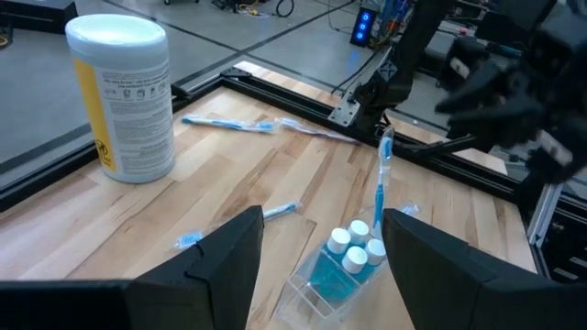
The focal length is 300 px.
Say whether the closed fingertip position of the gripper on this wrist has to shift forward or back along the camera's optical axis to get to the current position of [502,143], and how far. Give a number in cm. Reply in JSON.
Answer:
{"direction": "forward", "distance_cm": 19.8}

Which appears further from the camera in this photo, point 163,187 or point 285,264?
point 163,187

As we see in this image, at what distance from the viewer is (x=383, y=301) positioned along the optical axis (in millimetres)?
391

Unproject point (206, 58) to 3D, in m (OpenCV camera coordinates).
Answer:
(-0.847, -1.039, 2.806)

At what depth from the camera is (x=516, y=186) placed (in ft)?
2.059

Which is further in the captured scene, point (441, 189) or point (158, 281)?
point (441, 189)

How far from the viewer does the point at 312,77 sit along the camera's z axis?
9.705 ft

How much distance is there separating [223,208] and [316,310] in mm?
198

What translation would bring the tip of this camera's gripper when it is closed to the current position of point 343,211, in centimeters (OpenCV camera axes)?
(7.0, 5.4, 39.2)

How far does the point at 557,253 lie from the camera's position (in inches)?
24.86

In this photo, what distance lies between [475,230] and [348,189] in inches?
9.47

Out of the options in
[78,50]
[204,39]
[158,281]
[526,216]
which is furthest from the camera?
[204,39]

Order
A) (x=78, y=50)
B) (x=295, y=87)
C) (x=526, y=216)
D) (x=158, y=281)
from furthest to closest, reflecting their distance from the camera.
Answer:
(x=295, y=87) > (x=526, y=216) > (x=78, y=50) > (x=158, y=281)

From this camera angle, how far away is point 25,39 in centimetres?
239.1

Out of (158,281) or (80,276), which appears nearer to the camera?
(158,281)

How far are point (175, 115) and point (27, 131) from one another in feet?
5.376

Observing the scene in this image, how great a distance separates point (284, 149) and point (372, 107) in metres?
0.210

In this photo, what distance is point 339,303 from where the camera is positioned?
0.351 metres

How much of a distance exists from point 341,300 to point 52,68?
2.742 meters

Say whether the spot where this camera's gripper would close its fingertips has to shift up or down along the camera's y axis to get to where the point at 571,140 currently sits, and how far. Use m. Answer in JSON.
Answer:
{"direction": "up", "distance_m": 0.043}

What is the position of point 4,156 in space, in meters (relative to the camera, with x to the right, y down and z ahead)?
(-1.475, -0.058, 1.486)

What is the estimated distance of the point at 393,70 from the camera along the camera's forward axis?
22.05 inches

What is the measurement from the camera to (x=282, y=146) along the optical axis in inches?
23.72

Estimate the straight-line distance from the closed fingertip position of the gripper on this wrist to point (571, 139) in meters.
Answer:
0.286

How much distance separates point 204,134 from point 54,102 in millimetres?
1925

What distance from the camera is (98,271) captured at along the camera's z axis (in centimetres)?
34.3

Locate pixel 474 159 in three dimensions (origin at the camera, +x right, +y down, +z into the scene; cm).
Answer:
(43.1, -2.1, 71.2)
